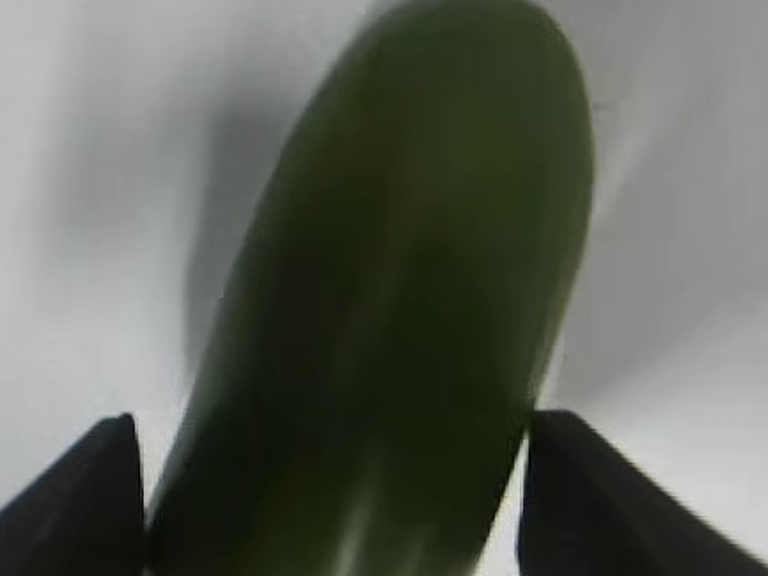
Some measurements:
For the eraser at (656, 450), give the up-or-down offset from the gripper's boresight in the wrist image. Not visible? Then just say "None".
None
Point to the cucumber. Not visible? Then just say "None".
(391, 344)
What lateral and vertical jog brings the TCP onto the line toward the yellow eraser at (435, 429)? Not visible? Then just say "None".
None
